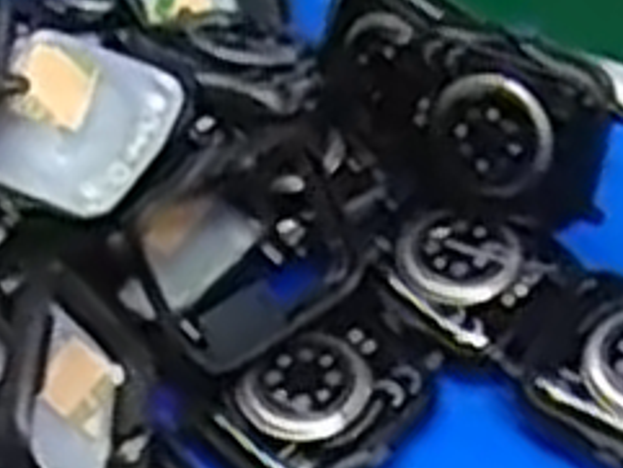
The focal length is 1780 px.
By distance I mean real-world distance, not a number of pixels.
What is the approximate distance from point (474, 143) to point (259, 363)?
0.203 feet

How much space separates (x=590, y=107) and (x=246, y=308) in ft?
0.252

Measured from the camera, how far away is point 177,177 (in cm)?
33.2

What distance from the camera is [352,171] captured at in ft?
1.196

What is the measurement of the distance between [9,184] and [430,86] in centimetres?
8.6

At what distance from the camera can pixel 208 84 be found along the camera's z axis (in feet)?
1.145

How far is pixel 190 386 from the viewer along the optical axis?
0.340 metres

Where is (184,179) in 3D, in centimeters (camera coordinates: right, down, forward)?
(-2.4, -1.0, 33.2)

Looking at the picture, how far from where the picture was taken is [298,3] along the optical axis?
0.386 meters

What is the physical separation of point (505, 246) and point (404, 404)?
0.134ft

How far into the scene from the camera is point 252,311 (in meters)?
0.345

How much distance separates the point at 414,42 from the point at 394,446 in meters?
0.081

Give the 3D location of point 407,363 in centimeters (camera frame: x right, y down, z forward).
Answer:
(1.8, 2.5, 34.5)

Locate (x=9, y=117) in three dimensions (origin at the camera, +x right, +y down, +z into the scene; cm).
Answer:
(-6.0, -2.3, 35.0)

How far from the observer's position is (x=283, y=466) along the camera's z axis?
1.081 ft

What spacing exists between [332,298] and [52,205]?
0.189 feet

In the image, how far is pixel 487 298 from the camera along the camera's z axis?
1.153 feet

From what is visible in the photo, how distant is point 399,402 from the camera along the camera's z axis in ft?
1.110
